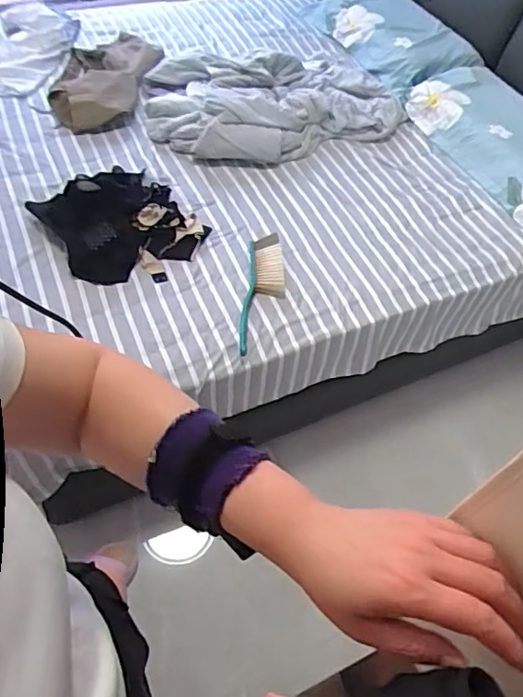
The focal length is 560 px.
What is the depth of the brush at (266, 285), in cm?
141.7
